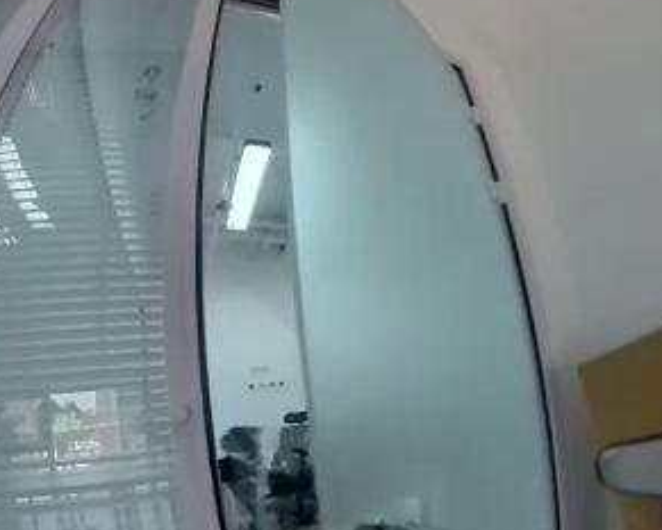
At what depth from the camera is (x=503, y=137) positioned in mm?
1133

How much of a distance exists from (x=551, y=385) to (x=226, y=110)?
3.189 m

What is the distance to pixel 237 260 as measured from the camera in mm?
4206

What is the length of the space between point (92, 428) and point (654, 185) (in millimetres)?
1435

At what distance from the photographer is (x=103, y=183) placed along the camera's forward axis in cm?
55.0

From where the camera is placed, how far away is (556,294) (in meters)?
0.923

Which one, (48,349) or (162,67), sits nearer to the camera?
(48,349)

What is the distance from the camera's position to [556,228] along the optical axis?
41.91 inches

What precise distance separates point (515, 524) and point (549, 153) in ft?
4.019

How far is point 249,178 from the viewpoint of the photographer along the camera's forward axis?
2.741 metres

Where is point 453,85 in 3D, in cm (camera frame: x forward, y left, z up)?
(116.5, -41.6, 65.3)

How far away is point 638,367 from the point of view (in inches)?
22.49

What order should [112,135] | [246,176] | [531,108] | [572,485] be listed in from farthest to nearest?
[246,176] > [531,108] > [572,485] > [112,135]

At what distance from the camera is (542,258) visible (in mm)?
957

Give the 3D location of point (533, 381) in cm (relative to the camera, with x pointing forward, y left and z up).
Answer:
(77.6, -53.7, -28.4)

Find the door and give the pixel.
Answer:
[396, 305]

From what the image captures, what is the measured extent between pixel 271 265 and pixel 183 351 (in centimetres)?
390.3

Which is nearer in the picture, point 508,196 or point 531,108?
point 508,196
